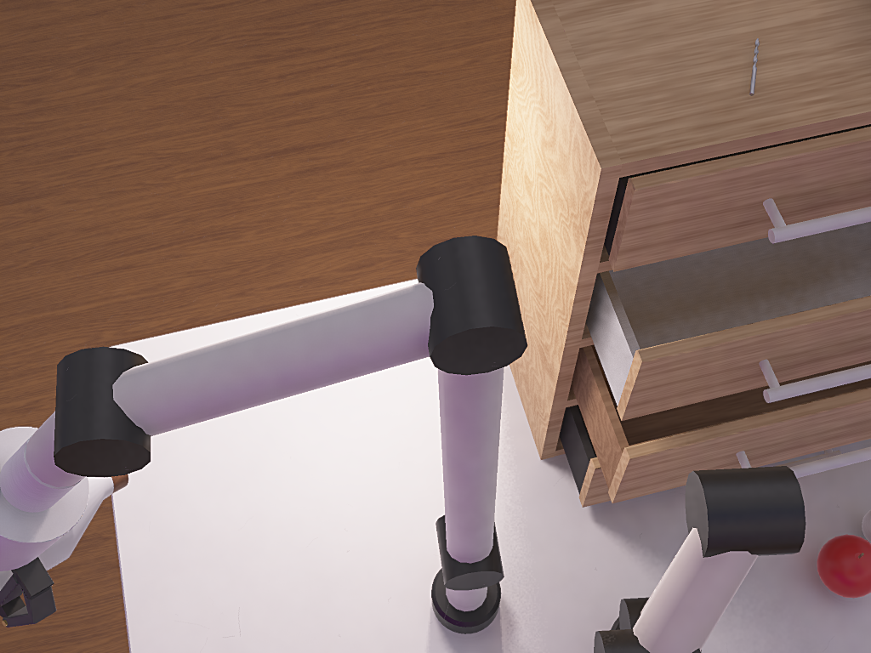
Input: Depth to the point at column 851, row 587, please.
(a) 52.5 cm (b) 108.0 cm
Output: (b) 108.0 cm
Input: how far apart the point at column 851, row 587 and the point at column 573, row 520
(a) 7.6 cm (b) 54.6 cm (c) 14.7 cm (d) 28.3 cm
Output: (d) 28.3 cm
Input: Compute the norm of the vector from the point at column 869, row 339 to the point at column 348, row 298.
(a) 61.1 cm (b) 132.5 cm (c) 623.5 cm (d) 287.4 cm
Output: (a) 61.1 cm
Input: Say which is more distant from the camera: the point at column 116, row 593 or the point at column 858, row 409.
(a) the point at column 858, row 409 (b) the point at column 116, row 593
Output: (b) the point at column 116, row 593
